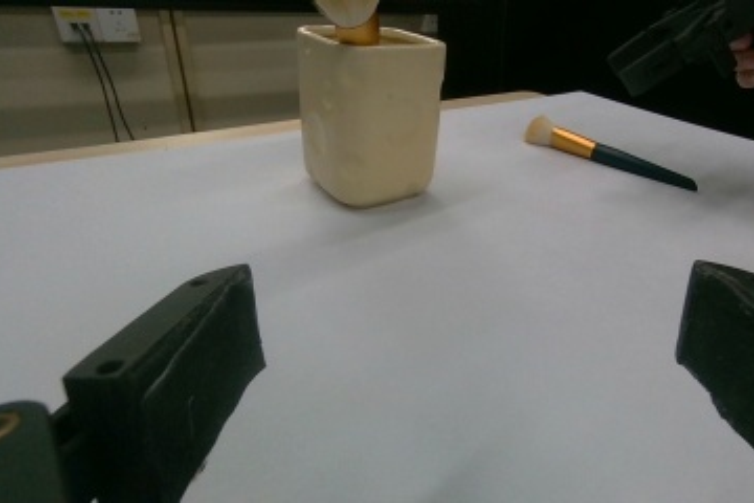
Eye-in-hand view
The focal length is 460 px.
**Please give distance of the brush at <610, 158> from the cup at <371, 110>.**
0.261 m

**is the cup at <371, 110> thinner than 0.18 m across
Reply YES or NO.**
YES

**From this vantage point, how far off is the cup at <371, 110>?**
0.283 m

